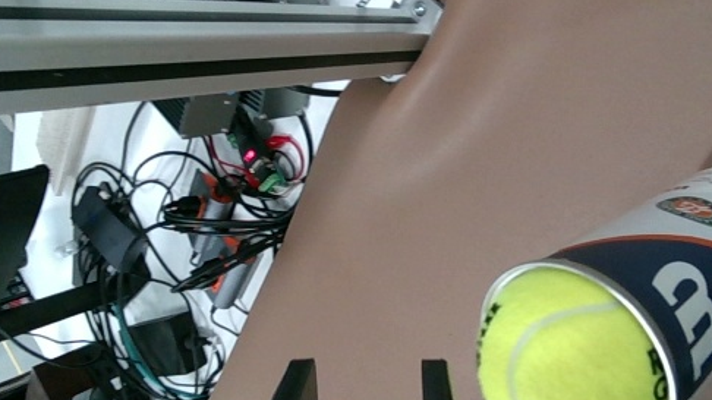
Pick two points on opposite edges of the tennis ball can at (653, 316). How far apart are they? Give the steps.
Physical size ~ 7.2 cm
Endpoints: (607, 224), (693, 393)
Size in pixels = sqrt((693 - 607)**2 + (393 - 224)**2) = 190 px
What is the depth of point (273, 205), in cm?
63.6
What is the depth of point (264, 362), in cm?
70.0
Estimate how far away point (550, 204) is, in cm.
41.9
